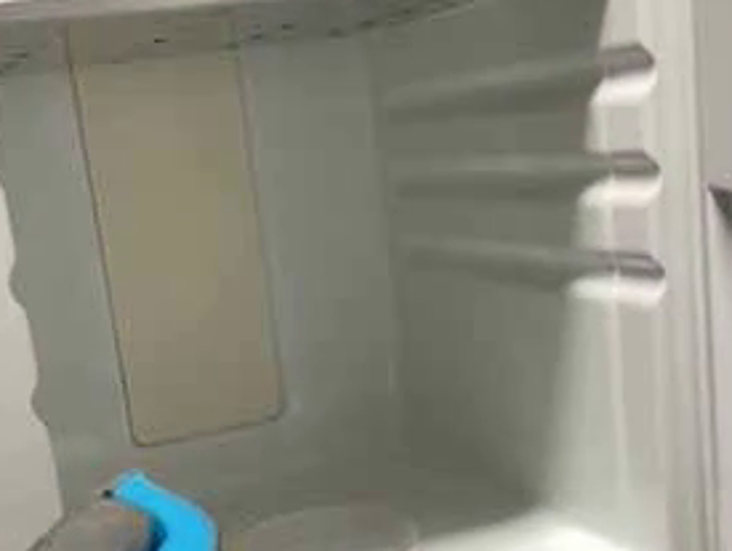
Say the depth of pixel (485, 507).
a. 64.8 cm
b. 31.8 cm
a.
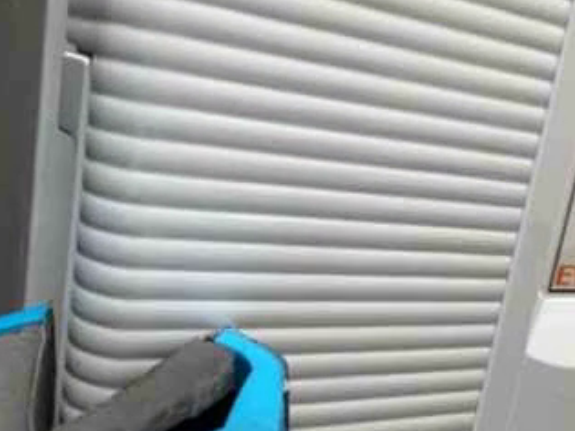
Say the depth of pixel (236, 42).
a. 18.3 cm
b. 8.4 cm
a.
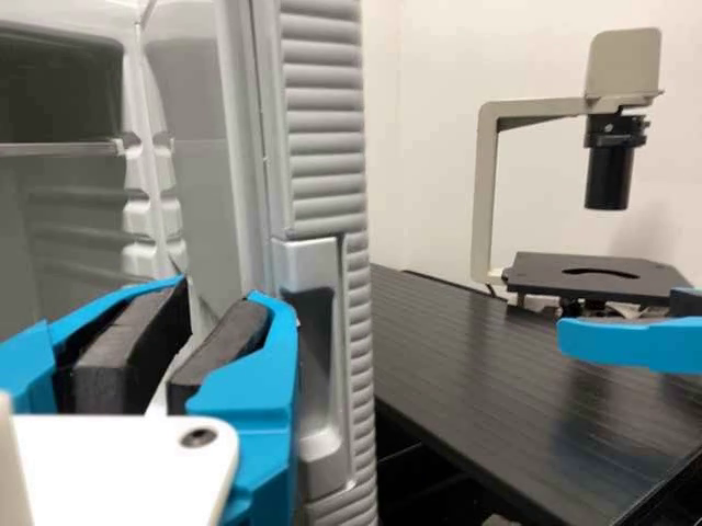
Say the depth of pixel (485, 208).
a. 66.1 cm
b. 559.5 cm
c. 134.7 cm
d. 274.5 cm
a.
